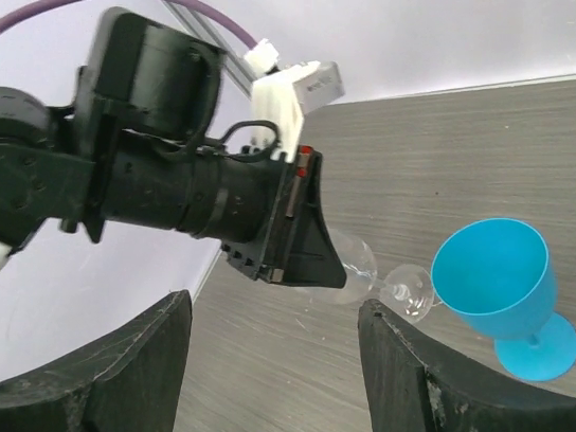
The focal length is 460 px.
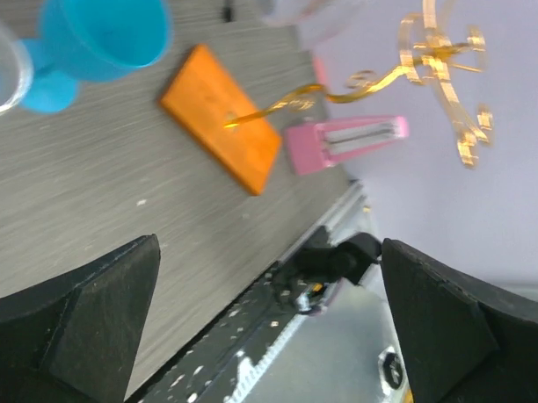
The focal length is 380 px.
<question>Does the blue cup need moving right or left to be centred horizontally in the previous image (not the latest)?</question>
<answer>Left.</answer>
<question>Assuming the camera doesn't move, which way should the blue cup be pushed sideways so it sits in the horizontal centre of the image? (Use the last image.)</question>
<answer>Right.</answer>
